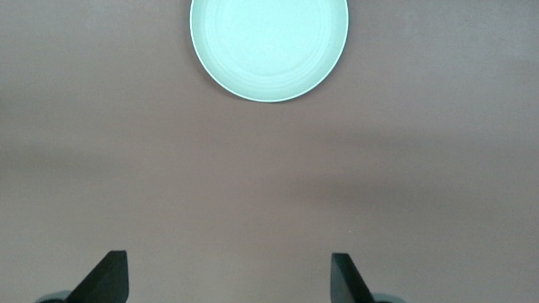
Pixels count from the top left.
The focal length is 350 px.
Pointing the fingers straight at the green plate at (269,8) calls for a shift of 3.5 cm right and 20.4 cm up.
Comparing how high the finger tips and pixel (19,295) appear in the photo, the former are higher.
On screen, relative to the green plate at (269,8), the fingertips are lower.
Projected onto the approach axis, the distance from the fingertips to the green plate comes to 36.5 cm.
